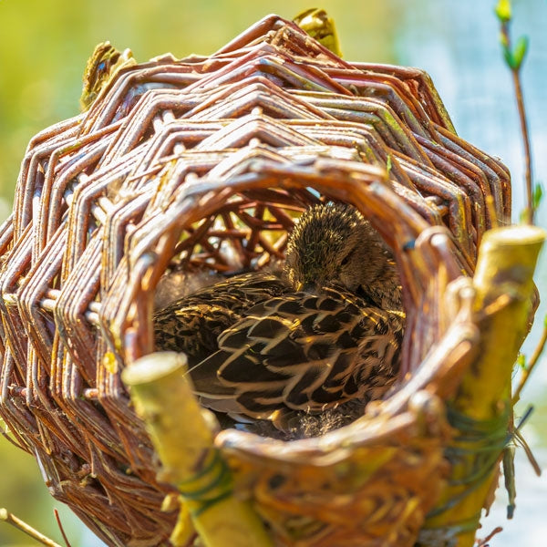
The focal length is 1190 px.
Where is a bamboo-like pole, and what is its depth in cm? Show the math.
Pixel: (489, 378)
Edges: (459, 545), (521, 225)
Size in pixels = sqrt((521 - 459)^2 + (545 - 225)^2) = 326 px
Real size ≈ 26.7 cm
Distance from the camera = focal length * real size / size in pixels = 1190 * 26.7 / 326 = 97.5 cm
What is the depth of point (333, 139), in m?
1.201
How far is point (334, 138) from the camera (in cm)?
120.2
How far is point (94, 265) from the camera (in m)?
1.171
